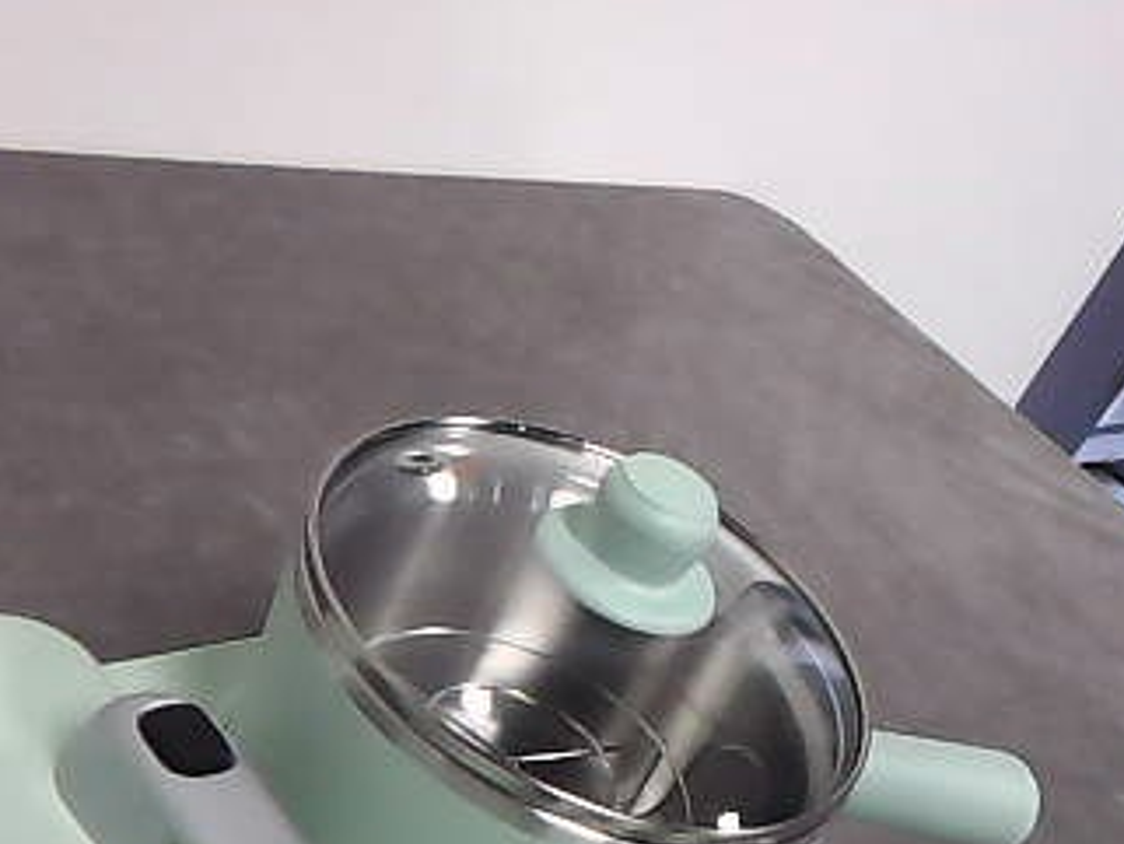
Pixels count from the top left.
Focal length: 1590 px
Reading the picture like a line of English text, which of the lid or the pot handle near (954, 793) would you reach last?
the pot handle

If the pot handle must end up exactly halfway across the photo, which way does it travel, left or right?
left

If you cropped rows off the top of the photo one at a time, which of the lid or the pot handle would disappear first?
the lid

